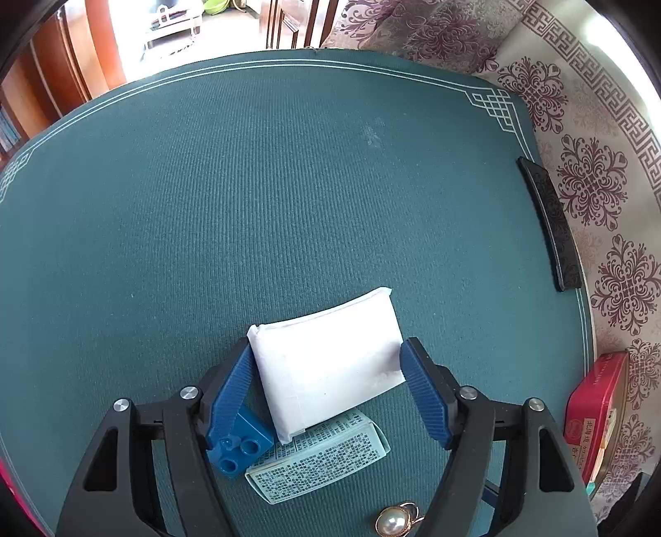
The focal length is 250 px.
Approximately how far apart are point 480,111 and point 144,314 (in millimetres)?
394

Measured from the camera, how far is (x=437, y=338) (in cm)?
14.2

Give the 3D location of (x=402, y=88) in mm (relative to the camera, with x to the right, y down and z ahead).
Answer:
(79, -195, 202)

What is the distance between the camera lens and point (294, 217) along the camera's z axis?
0.14 meters

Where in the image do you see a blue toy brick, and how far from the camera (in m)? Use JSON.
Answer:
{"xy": [242, 450], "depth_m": 0.086}

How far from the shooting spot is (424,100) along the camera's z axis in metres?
0.20

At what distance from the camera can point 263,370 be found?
0.332ft

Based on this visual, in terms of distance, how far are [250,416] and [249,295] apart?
0.200ft

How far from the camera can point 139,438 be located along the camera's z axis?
0.05m

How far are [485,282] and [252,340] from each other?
6.33 inches

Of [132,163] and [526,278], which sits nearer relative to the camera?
[132,163]

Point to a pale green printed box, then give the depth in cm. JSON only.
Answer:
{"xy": [318, 459], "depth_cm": 9.0}

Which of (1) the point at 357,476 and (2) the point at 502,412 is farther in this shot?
(1) the point at 357,476

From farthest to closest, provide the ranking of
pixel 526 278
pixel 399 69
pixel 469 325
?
pixel 399 69 → pixel 526 278 → pixel 469 325

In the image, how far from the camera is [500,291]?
0.16m

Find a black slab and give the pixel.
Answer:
[550, 223]

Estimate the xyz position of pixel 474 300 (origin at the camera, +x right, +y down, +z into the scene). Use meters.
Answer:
(0.102, 0.017, 0.155)

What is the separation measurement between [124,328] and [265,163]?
13.3 centimetres

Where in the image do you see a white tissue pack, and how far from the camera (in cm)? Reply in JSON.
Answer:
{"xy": [331, 364], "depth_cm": 10.6}

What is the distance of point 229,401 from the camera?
7.8cm

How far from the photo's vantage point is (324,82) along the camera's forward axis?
0.18 metres
